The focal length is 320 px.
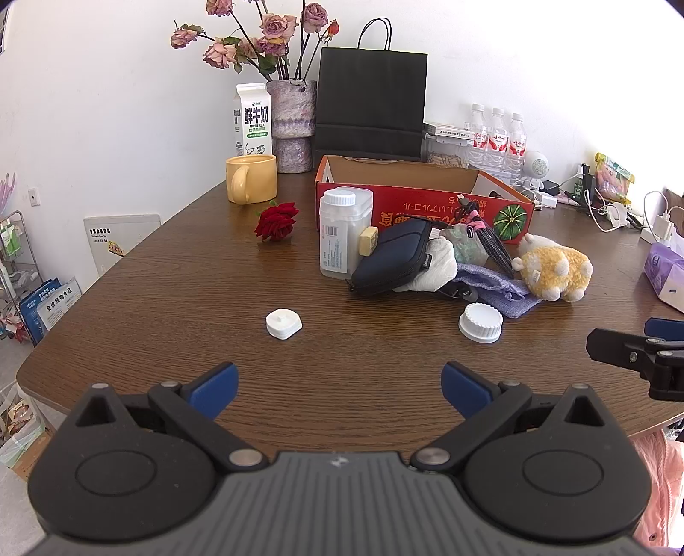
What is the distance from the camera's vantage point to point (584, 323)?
279 millimetres

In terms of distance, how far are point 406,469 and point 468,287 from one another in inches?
10.56

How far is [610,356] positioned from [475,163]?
29.74 inches

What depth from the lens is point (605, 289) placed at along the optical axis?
0.34 meters

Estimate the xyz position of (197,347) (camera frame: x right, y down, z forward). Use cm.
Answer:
(-11.7, 5.1, 24.0)

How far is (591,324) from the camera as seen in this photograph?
27.7cm

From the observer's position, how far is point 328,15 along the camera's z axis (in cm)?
61.5

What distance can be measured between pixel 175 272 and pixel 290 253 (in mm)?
142

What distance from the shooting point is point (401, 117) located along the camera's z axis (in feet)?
2.18

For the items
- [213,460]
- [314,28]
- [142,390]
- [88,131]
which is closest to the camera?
[213,460]

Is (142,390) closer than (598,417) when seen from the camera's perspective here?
No

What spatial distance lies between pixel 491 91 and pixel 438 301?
2.424 feet

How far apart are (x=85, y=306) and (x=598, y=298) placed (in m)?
0.63

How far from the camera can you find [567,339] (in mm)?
258

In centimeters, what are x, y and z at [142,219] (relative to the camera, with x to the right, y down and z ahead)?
(-70.6, -23.6, 96.3)

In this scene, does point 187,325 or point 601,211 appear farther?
point 601,211

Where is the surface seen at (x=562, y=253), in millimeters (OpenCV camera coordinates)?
(241, -35, 284)

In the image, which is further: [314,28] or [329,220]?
[314,28]

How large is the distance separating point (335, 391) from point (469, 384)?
0.12m

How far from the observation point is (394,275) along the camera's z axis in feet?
0.93

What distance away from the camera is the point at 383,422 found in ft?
0.63

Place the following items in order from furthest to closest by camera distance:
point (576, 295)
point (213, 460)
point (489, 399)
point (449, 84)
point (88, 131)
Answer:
point (88, 131)
point (449, 84)
point (576, 295)
point (489, 399)
point (213, 460)

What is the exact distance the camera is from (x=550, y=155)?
2.479 ft
